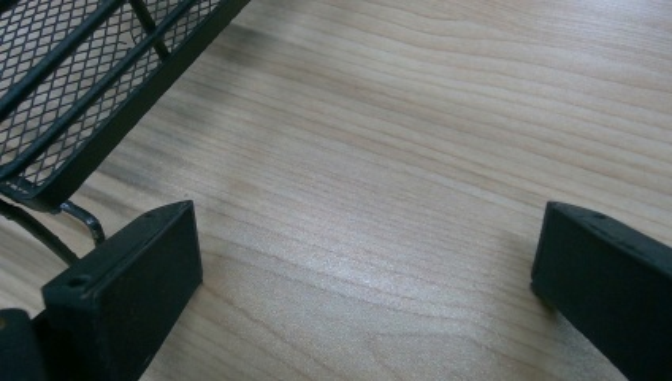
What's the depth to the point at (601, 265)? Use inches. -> 2.6 inches or so.
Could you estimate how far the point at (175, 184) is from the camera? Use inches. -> I'd estimate 4.3 inches.
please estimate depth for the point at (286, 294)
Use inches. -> 3.7 inches, roughly.
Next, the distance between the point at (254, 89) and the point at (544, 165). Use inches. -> 4.0 inches
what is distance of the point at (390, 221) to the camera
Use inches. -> Close to 4.0 inches.
